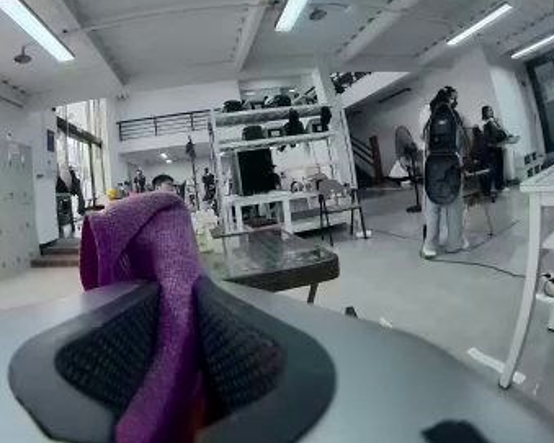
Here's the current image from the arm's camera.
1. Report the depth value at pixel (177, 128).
4166 mm
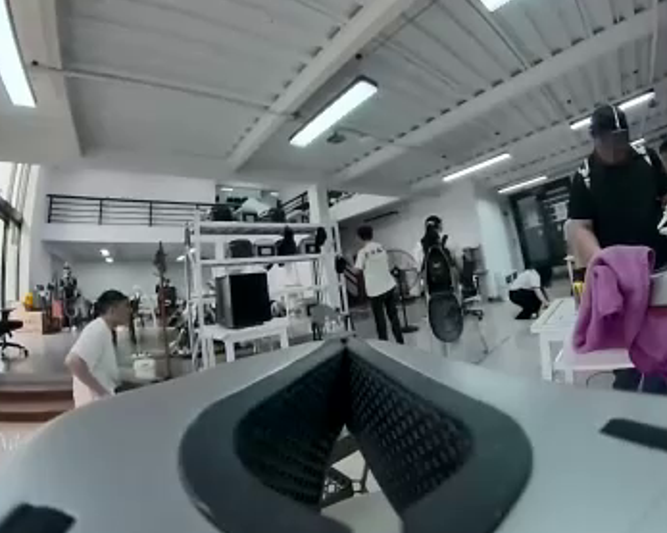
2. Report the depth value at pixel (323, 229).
4000 mm
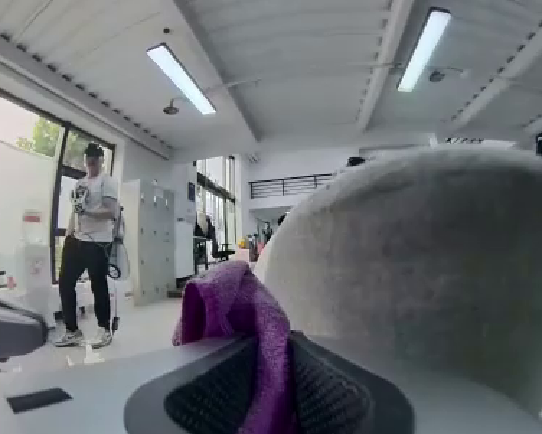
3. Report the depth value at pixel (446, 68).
1988 mm
